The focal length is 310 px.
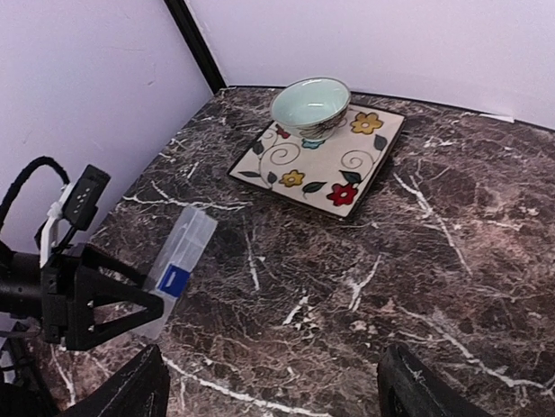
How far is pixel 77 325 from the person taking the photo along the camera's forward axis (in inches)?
7.25

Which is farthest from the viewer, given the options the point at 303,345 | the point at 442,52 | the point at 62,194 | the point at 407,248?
the point at 442,52

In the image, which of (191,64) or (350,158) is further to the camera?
(191,64)

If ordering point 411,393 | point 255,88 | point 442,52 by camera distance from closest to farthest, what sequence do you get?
point 411,393, point 442,52, point 255,88

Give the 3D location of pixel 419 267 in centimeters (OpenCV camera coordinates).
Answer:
(15.3, 6.4, 30.4)

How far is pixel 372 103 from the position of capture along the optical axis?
19.44 inches

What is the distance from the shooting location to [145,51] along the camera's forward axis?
55.7 cm

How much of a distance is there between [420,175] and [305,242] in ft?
0.579

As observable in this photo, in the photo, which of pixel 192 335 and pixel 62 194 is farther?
pixel 192 335

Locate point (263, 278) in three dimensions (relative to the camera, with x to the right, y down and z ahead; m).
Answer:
(-0.017, 0.082, 0.356)

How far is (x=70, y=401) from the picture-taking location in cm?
31.1

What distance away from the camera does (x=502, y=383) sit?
0.664ft

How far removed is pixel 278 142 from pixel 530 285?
1.320 feet

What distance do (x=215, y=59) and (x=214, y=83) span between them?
0.063 meters

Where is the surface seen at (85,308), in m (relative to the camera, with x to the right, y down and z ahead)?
(-0.143, 0.075, 0.190)

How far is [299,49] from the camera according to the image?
0.540 metres

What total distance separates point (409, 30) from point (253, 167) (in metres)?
0.332

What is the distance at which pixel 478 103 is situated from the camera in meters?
0.423

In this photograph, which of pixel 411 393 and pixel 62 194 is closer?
pixel 411 393

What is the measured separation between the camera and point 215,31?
600 mm

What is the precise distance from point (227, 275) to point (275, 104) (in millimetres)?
257

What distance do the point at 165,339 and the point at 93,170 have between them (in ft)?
0.741

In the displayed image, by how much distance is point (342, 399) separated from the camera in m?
0.249
